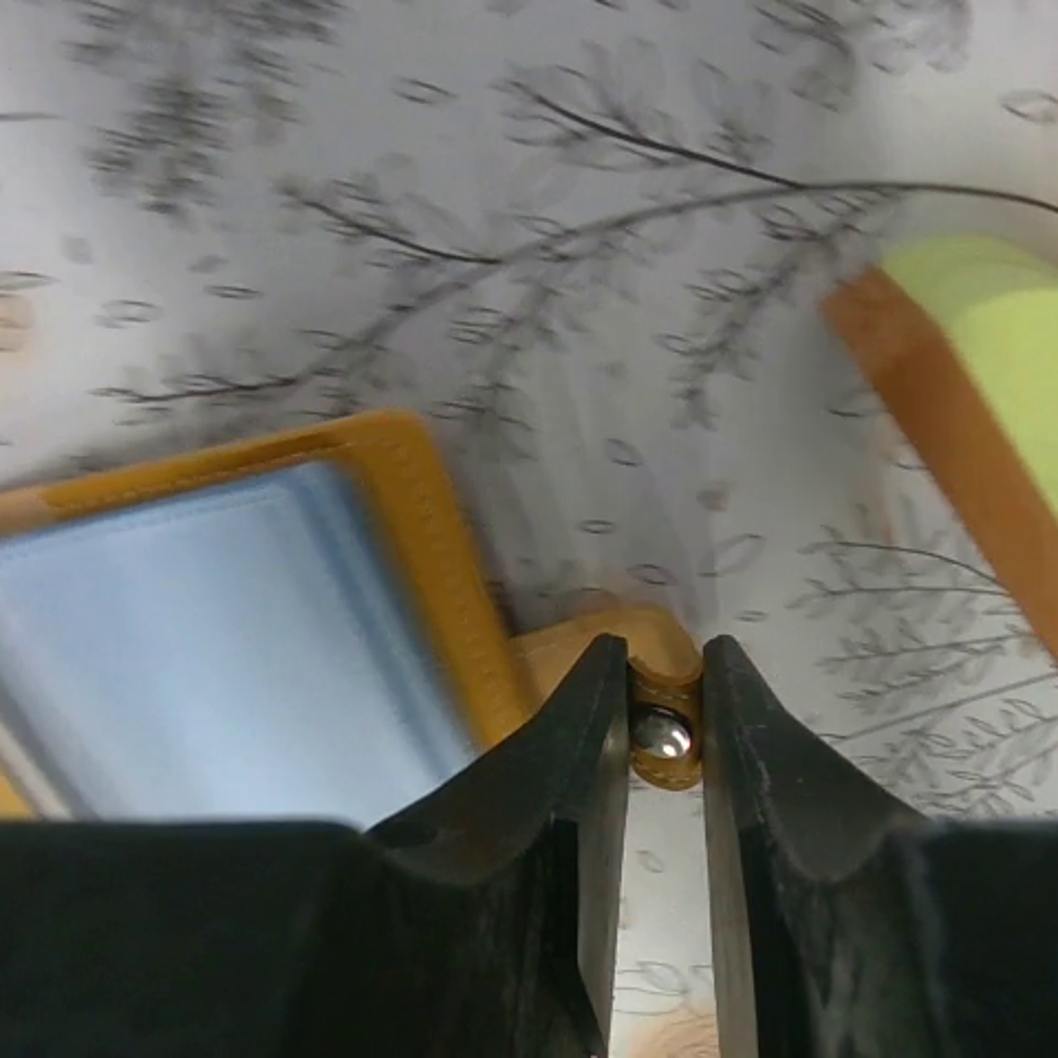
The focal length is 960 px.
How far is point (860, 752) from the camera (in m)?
0.170
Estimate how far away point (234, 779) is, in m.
0.159
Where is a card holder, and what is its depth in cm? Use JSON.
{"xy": [197, 640], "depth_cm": 14.8}
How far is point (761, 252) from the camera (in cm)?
12.8
